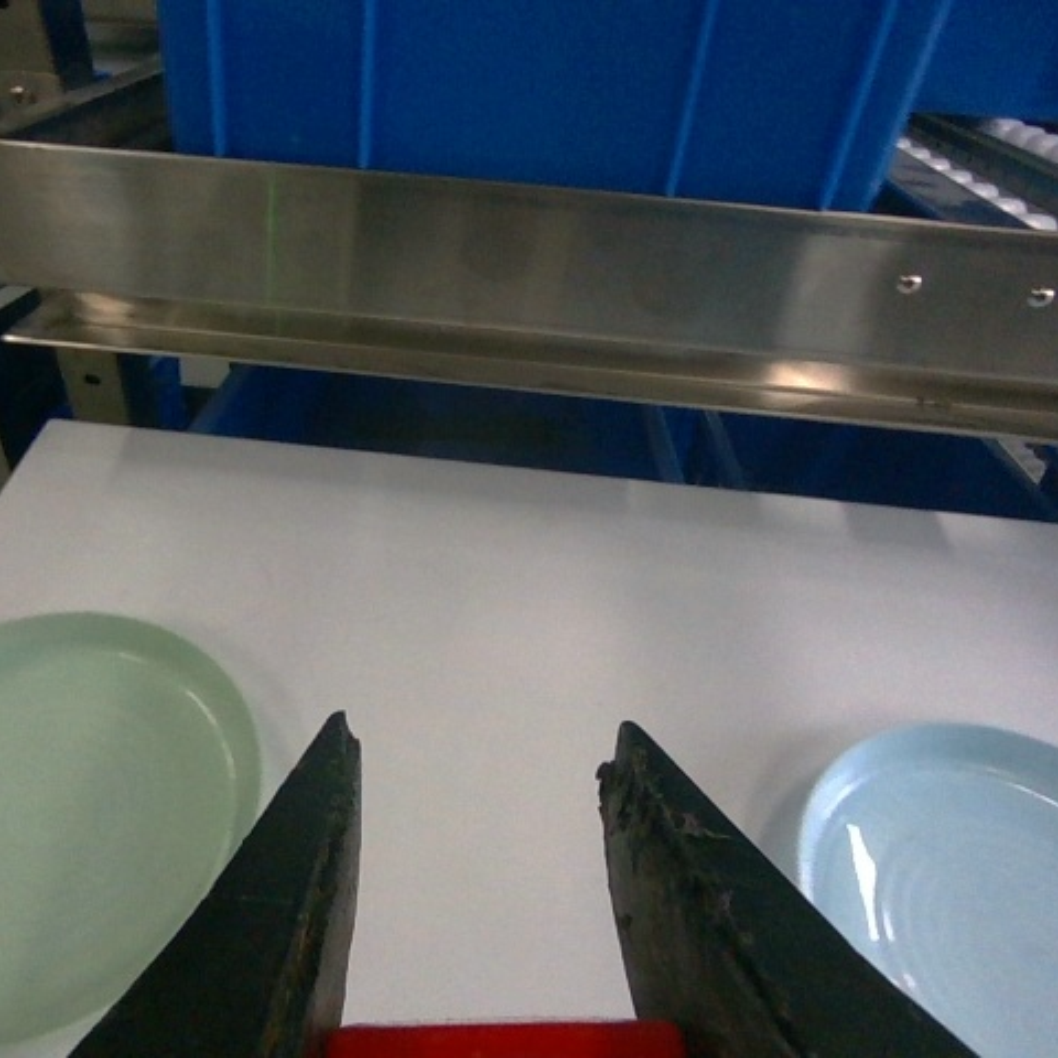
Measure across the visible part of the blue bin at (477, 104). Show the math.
Physical size ≈ 31.3 cm
Edges: (170, 104), (911, 104)
Apparent size = 911 − 170 = 741 px
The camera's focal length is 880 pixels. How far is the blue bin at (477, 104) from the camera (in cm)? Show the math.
Distance = focal length × physical size ÷ apparent size = 880 × 31.3 ÷ 741 = 37.2 cm
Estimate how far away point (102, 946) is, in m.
0.32
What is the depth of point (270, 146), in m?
0.39
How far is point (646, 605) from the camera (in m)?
0.45
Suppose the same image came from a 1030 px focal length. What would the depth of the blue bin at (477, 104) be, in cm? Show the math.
Distance = focal length × physical size ÷ apparent size = 1030 × 31.3 ÷ 741 = 43.5 cm
